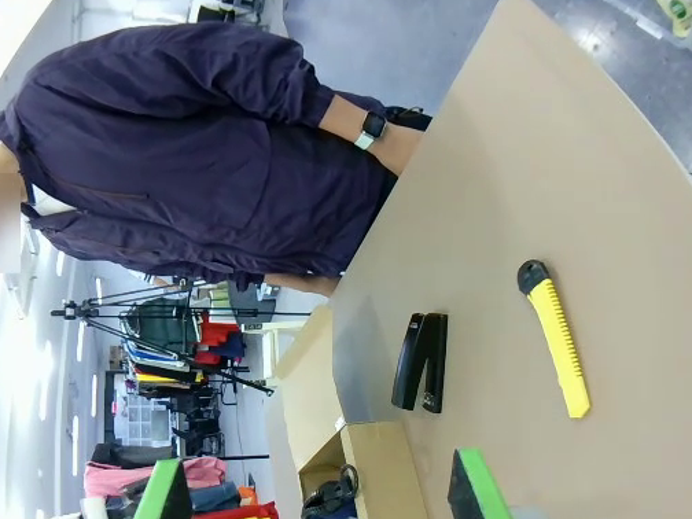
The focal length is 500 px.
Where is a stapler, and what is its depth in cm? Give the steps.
Position in the image: (423, 363)
Endpoints: (398, 360), (445, 363)
Size in pixels = √((445 - 398)² + (363 - 360)²) = 47 px
Actual size ≈ 5.6 cm
Depth = focal length × actual size / size in pixels = 500 × 5.6 / 47 = 59.6 cm
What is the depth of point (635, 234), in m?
0.321
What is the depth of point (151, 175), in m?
0.687
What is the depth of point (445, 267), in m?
0.570
